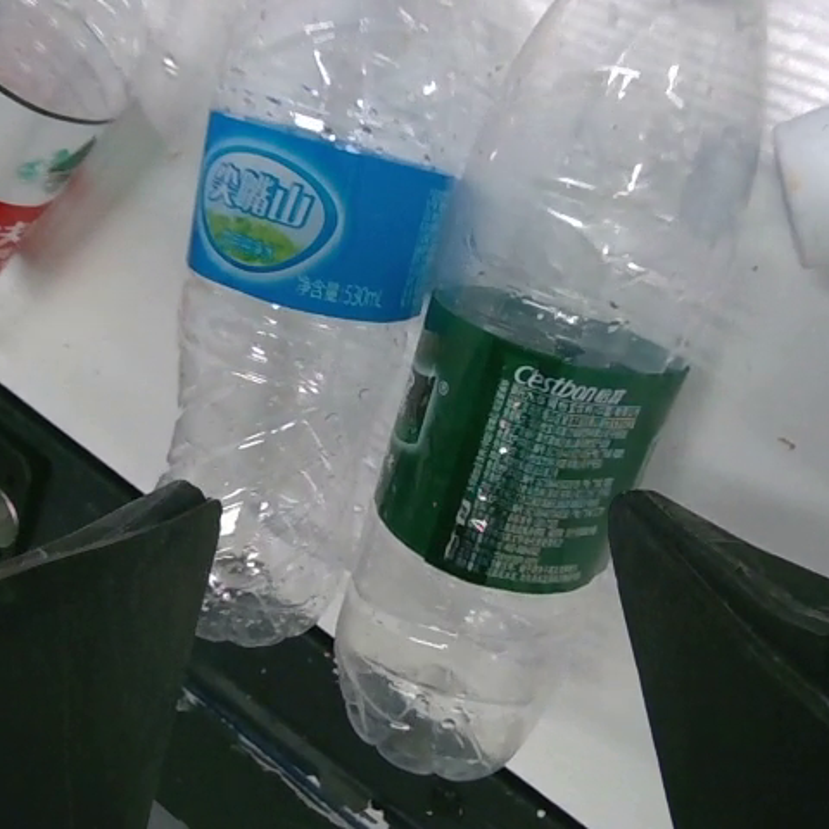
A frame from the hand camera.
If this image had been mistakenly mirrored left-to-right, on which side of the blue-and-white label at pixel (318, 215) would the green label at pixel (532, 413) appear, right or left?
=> Left.
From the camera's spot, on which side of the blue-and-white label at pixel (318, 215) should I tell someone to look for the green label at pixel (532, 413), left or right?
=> Right.
